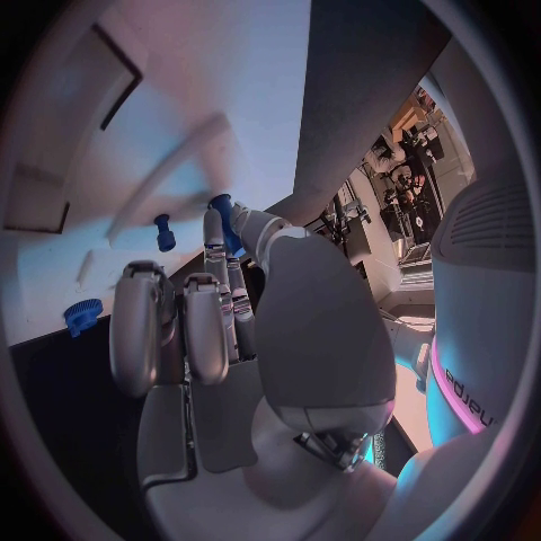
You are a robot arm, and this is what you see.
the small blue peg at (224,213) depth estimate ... 12 centimeters
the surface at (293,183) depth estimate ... 18 centimeters
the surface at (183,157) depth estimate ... 7 centimeters
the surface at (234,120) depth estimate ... 7 centimeters
